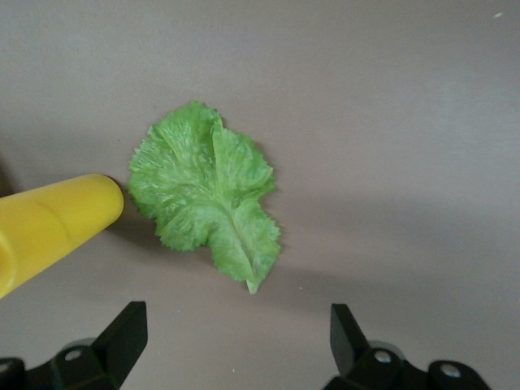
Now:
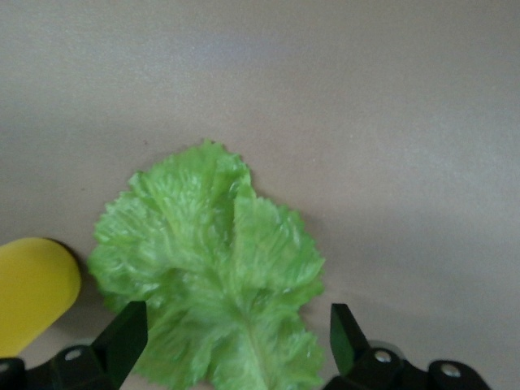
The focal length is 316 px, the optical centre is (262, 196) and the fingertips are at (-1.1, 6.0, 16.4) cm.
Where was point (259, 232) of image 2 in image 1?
[227, 151]
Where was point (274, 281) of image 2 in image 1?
[241, 182]
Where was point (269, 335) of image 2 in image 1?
[244, 220]
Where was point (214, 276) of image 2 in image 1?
[205, 186]
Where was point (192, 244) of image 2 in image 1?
[189, 166]
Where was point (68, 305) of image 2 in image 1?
[118, 214]
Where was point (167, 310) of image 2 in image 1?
[179, 211]
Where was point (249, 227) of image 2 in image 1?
[221, 148]
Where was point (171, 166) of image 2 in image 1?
[172, 117]
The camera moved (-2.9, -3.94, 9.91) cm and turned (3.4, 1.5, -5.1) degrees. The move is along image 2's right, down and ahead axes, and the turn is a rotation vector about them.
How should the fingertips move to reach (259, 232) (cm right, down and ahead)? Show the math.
Match in image 1: (227, 151)
Lens distortion: small
Corrected for the turn = (227, 151) rotated by (-3.4, -1.5, 5.1) degrees = (222, 167)
Shift in y = 167 - 232 = -65 px
Pixels from centre = 167 - 196 = -29 px
Depth = (focal length * move down - pixels from centre * move ahead) / shift = (316 * (-3.94) - (-29) * 9.91) / (-65) = (-1245.04 - (-287.39)) / (-65) = -957.65 / (-65) = 14.7 cm
Right of the camera = (x - centre x) * depth / focal length = (259 - 262) * 14.7 / 316 = -0.1 cm
Down from the camera = (y - centre y) * depth / focal length = (232 - 196) * 14.7 / 316 = 1.7 cm
Offset = (right, down, depth) - fingertips = (-0.1, 1.7, 14.7) - (-1.1, 6.0, 16.4) = (1.0, -4.3, -1.7) cm
Is that point where the fingertips would close? no
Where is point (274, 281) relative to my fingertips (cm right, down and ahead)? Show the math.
Match in image 1: (241, 182)
Lens distortion: small
Corrected for the turn = (241, 182) rotated by (-3.4, -1.5, 5.1) degrees = (233, 199)
Shift in y = 199 - 281 = -82 px
Pixels from centre = 199 - 196 = 3 px
Depth = (focal length * move down - pixels from centre * move ahead) / shift = (316 * (-3.94) - 3 * 9.91) / (-82) = (-1245.04 - 29.73) / (-82) = -1274.77 / (-82) = 15.5 cm
Right of the camera = (x - centre x) * depth / focal length = (274 - 262) * 15.5 / 316 = 0.6 cm
Down from the camera = (y - centre y) * depth / focal length = (281 - 196) * 15.5 / 316 = 4.2 cm
Offset = (right, down, depth) - fingertips = (0.6, 4.2, 15.5) - (-1.1, 6.0, 16.4) = (1.7, -1.8, -0.9) cm
Is that point where the fingertips would close? maybe
